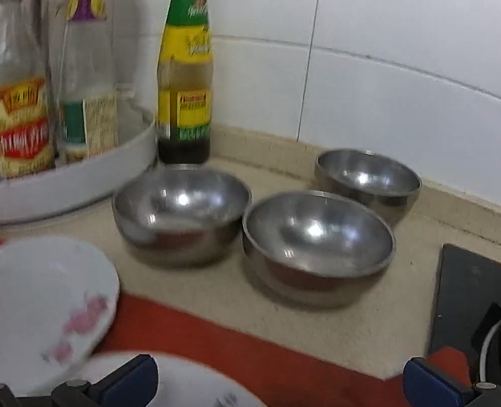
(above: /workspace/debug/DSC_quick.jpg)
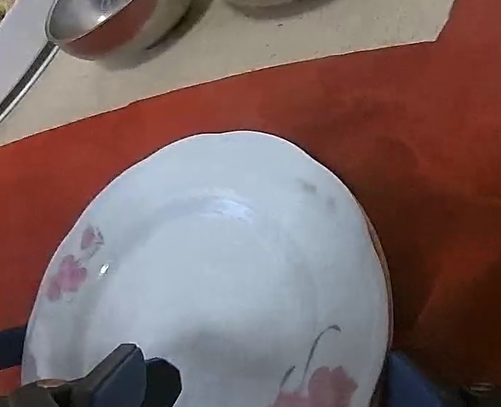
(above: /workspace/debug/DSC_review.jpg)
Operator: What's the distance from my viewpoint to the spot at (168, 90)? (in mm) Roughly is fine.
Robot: The camera is 291 mm from the spot at (168, 90).
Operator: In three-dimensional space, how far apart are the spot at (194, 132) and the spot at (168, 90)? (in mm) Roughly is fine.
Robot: It comes to 49 mm.
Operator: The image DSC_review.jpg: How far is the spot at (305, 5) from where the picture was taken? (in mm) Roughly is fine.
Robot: Looks like 265 mm.
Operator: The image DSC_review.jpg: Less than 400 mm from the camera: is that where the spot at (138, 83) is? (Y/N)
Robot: Y
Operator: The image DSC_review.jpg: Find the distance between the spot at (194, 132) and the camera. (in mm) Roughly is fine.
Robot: That's 256 mm.
